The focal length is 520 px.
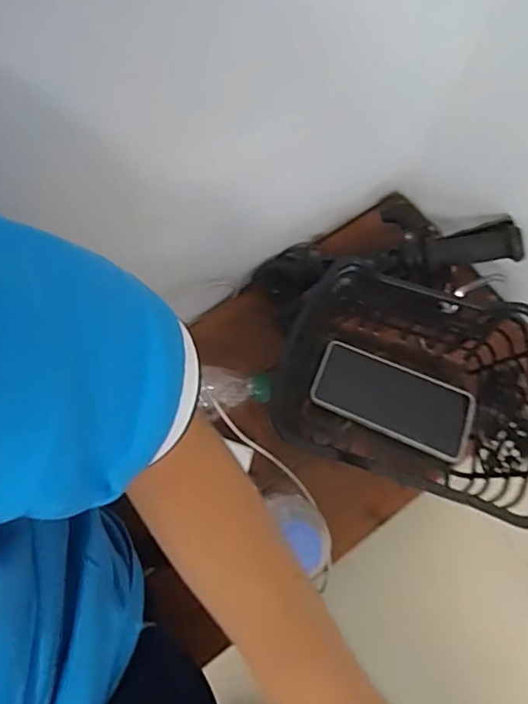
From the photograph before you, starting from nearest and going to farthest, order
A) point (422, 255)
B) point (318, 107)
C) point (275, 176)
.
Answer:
1. point (318, 107)
2. point (275, 176)
3. point (422, 255)

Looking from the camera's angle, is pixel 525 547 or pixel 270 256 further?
pixel 525 547

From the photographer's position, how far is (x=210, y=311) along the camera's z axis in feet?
2.182

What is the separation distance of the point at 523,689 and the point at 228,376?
0.508 m

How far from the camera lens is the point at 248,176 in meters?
0.447

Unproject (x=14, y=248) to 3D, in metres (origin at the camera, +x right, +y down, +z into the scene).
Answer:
(-0.079, -0.033, 0.154)

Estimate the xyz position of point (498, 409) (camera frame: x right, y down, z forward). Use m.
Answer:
(0.235, 0.049, 0.583)

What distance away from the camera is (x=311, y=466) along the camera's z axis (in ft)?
2.011

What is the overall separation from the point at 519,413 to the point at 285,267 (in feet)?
0.923

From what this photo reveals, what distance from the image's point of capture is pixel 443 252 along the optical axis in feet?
1.938

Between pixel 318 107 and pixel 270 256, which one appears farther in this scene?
pixel 270 256

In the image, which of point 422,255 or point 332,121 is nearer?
point 332,121

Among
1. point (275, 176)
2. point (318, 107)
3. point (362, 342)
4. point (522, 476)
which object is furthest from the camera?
point (362, 342)

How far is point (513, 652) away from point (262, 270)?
0.545 meters

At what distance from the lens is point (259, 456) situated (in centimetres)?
59.5

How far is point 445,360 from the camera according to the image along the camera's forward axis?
25.88 inches

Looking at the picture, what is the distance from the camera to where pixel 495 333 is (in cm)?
59.6

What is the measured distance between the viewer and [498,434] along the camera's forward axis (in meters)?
0.569

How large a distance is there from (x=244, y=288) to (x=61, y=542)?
392mm

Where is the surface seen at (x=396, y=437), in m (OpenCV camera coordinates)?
(0.138, 0.083, 0.610)

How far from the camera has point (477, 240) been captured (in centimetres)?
57.9

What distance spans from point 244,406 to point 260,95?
0.346 m

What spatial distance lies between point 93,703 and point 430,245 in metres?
0.505
